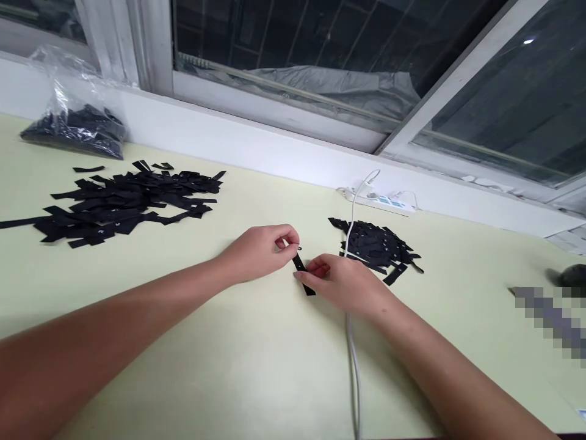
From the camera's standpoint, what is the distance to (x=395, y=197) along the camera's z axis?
2.154 feet

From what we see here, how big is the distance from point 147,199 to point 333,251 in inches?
14.27

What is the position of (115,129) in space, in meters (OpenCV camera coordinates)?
(-0.400, -0.270, 0.401)

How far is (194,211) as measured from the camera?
1.121ft

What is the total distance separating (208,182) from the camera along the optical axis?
1.404ft

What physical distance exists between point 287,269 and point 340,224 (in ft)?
0.710

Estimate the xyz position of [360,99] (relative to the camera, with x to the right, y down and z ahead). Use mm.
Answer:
(228, -544, 679)

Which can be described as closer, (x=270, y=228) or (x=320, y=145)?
(x=270, y=228)

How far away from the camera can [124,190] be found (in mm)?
300

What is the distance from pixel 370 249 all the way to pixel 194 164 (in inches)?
19.24

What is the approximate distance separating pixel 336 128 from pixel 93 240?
67.5 cm

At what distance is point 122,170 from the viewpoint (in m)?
0.370

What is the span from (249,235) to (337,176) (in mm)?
456

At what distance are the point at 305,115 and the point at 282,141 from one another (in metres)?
0.153

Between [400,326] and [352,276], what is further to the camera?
[352,276]

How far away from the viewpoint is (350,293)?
0.236 metres

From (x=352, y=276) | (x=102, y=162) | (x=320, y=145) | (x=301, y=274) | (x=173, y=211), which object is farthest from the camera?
(x=320, y=145)

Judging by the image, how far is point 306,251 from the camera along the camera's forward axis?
1.198ft

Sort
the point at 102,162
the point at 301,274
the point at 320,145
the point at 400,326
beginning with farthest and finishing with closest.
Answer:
1. the point at 320,145
2. the point at 102,162
3. the point at 301,274
4. the point at 400,326

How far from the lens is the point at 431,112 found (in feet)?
1.741

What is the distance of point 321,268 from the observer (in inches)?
12.55

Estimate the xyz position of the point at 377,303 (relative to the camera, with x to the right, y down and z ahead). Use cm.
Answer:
(9.0, 11.8, 22.0)

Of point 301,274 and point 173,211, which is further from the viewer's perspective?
point 173,211
